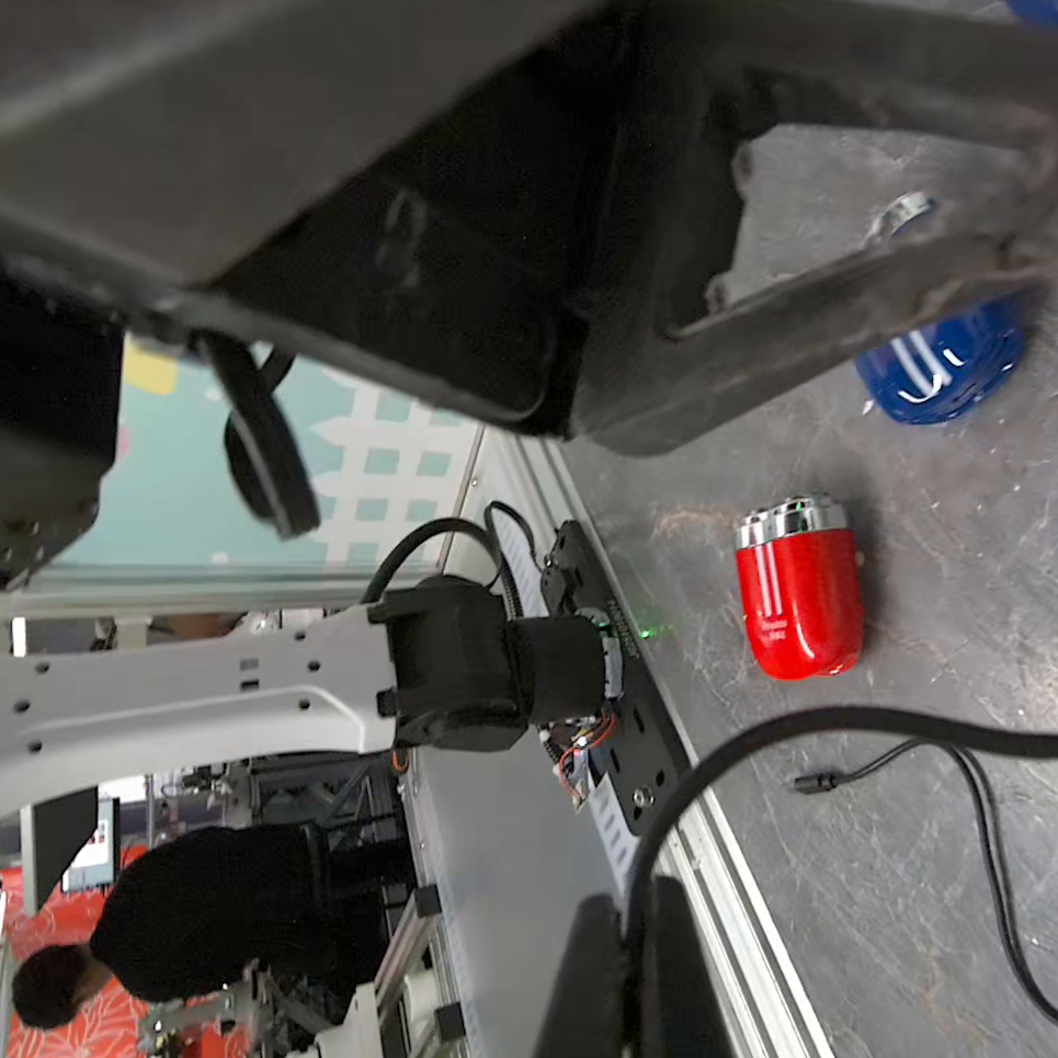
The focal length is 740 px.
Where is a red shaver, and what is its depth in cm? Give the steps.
Location: (803, 606)
Endpoints: (742, 594), (858, 580)
Span in the image = √((858 - 742)² + (594 - 580)²) = 117 px
Real span ≈ 4.9 cm
Distance = focal length · real span / span in the image = 740 · 4.9 / 117 = 31.0 cm
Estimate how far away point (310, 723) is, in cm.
36.3
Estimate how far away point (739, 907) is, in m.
0.378
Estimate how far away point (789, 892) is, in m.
0.345
